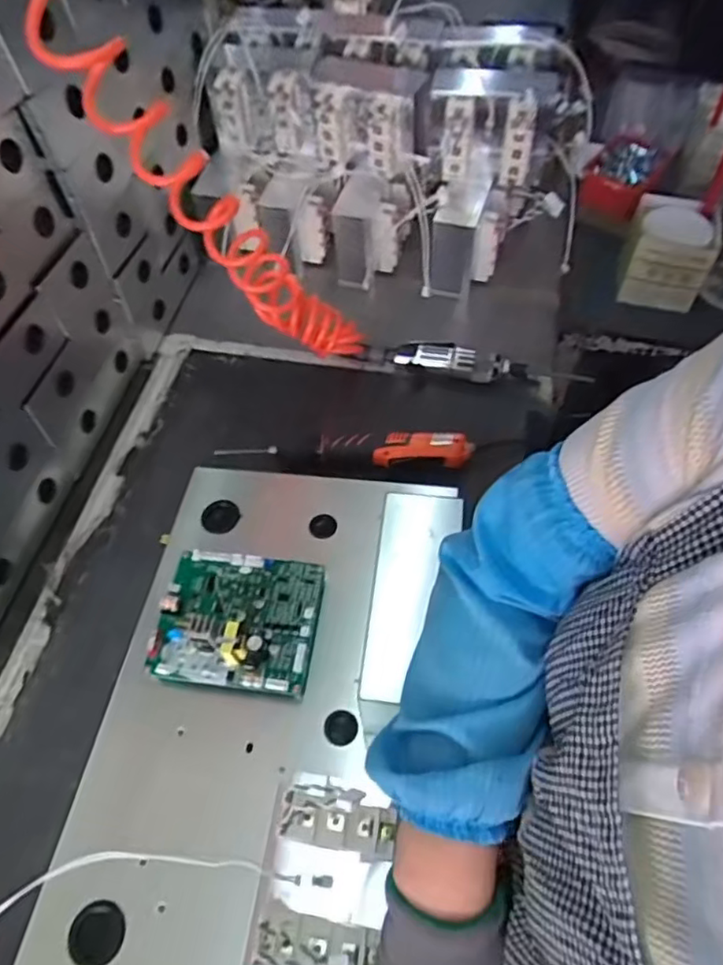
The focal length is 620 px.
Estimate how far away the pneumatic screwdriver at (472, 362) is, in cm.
84.0
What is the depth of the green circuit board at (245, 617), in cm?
58.2
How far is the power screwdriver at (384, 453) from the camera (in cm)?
76.3
